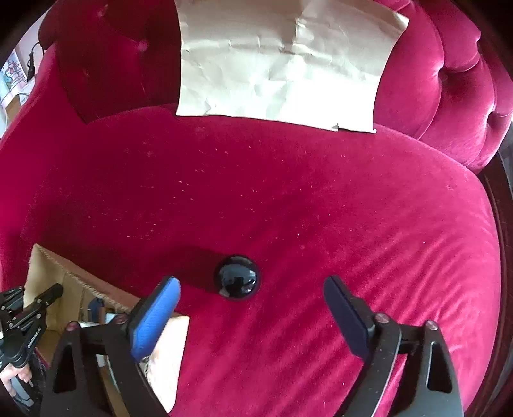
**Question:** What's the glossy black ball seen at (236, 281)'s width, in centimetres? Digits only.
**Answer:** 3.3

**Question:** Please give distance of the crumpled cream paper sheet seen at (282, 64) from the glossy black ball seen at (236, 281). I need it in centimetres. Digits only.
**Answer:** 28.2

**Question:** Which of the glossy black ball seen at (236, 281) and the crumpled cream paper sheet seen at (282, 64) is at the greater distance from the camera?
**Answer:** crumpled cream paper sheet

